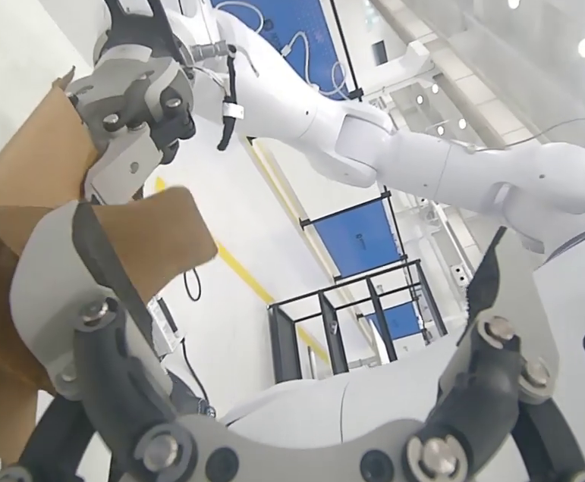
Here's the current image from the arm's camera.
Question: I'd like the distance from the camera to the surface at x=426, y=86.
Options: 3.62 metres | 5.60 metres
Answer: 5.60 metres

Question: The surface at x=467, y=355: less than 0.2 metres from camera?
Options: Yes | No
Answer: Yes

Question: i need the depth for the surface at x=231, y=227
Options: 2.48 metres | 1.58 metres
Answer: 2.48 metres

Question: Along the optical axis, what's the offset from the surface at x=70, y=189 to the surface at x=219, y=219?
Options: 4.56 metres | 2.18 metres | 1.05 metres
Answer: 2.18 metres

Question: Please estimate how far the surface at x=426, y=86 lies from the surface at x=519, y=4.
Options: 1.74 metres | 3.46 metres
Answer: 1.74 metres

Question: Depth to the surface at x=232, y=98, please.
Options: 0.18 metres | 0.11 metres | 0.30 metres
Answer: 0.30 metres

